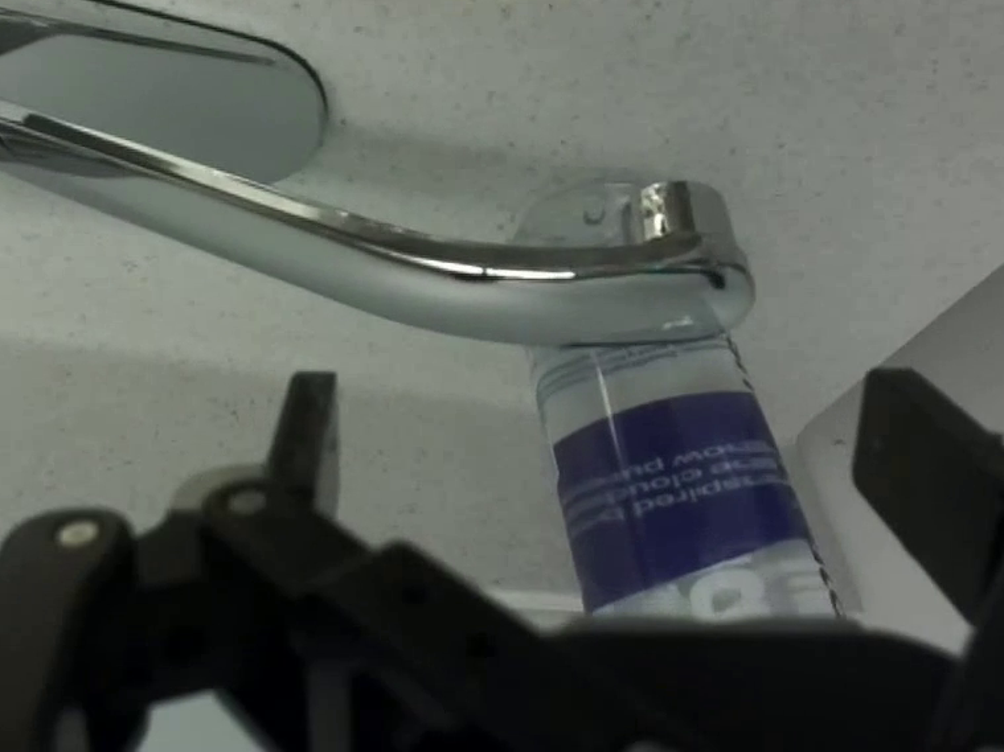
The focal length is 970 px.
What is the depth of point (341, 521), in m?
0.404
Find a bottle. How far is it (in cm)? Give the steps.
Position in the image: (681, 512)
Endpoints: (562, 512), (781, 458)
Size in the image = √((781 - 562)² + (512 - 458)²) = 226 px
Actual size ≈ 7.4 cm
Distance from the camera = focal length · actual size / size in the image = 970 · 7.4 / 226 = 31.8 cm
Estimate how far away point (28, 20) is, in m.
0.286
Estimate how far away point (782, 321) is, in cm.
44.8
